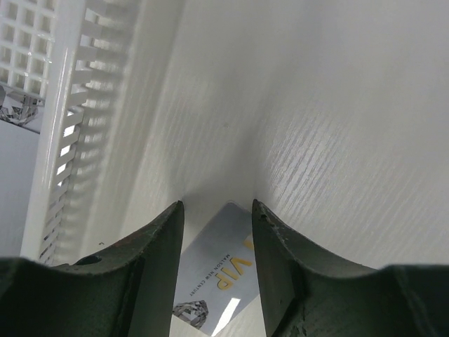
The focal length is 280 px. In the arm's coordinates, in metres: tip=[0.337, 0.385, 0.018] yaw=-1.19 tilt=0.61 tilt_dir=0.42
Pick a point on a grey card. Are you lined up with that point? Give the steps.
Grey card: at (217, 284)
Going straight down, the gripper lands at: (217, 207)
Error right in the picture ~ 0.001 m
Error up in the picture ~ -0.052 m
Picture right, in the arm's axes = (cos(yaw), sin(yaw)) = (cos(-1.19), sin(-1.19)) = (0.372, -0.928)
Picture up, in the arm's axes = (-sin(yaw), cos(yaw)) = (0.928, 0.372)
Move = error right * picture right + error up * picture up = 0.001 * (0.372, -0.928) + (-0.052) * (0.928, 0.372) = (-0.048, -0.020) m
Goal = tip + move = (0.337, 0.385) + (-0.048, -0.020) = (0.289, 0.365) m
Length of the move = sqrt((-0.048)**2 + (-0.020)**2) = 0.052 m
Lined up (within 0.02 m)? 0.052 >= 0.02, so no
